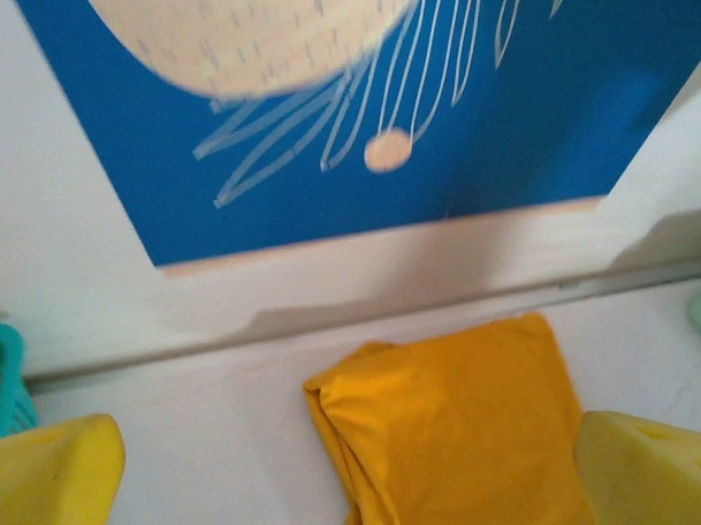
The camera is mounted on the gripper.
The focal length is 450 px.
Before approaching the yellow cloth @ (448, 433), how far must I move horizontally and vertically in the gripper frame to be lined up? 9.4 cm right / 23.6 cm down
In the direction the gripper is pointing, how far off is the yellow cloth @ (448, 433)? approx. 23.2 cm
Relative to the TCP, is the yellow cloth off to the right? yes
